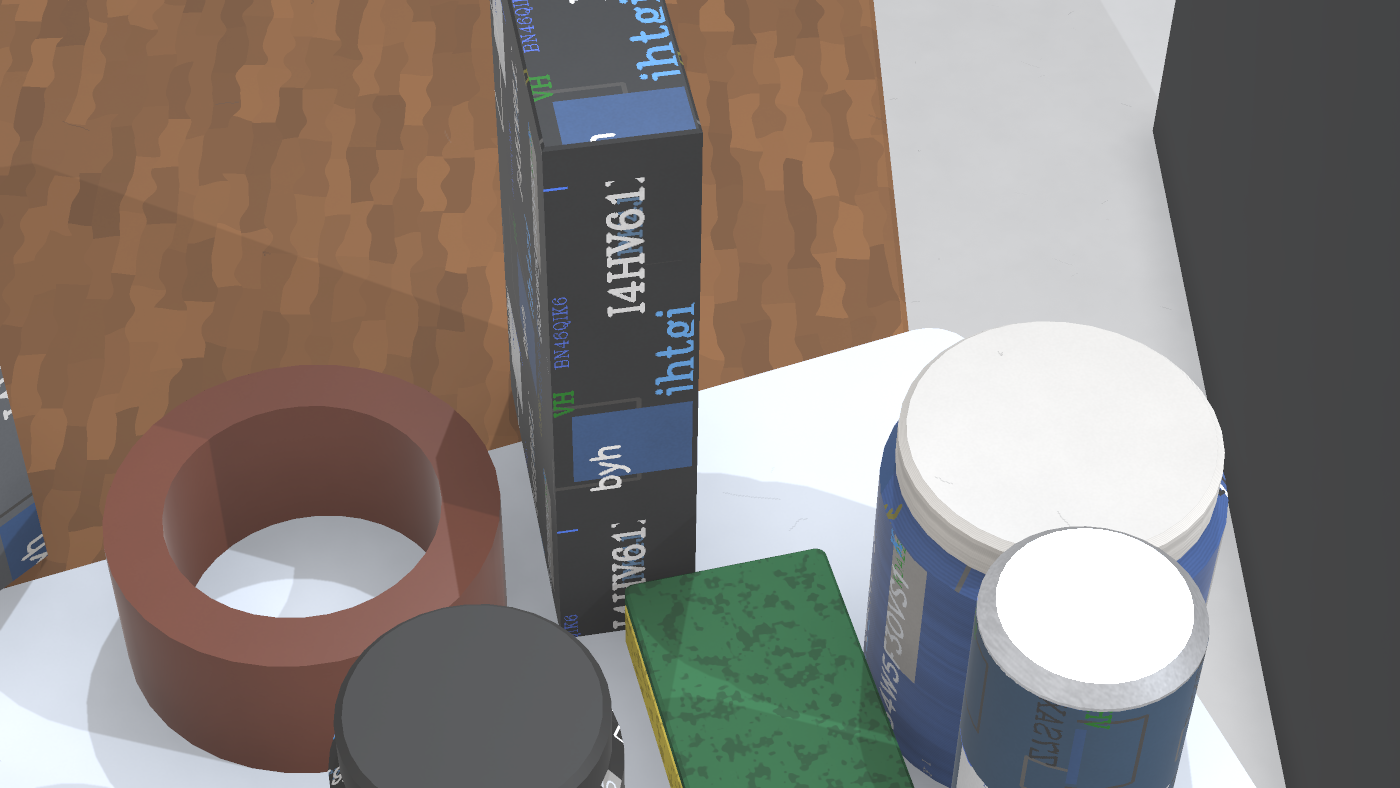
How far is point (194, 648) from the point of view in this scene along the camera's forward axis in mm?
728

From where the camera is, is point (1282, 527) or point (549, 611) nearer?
point (549, 611)

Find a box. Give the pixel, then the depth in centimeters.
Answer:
[601,290], 69.2 centimeters

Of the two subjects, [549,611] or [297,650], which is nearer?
[297,650]

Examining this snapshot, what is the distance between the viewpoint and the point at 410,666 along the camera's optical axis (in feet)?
2.097

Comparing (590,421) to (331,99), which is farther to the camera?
(331,99)

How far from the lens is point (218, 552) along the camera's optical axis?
81.0 cm

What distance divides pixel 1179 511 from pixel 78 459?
1.115 feet

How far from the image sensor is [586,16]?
687 mm

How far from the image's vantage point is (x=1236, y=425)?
1.976m

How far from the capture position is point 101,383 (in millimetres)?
858

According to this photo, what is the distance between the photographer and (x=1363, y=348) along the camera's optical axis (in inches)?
64.30

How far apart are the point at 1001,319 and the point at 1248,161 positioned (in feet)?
0.887

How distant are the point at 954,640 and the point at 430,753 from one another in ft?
0.499

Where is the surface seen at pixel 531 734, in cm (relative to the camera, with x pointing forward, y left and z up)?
(62.7, 3.8, -7.7)

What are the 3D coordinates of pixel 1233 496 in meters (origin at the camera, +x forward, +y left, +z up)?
(1.988, -0.381, -0.073)

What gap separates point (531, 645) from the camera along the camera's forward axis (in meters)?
0.644

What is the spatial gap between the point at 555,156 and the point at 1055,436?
5.84 inches
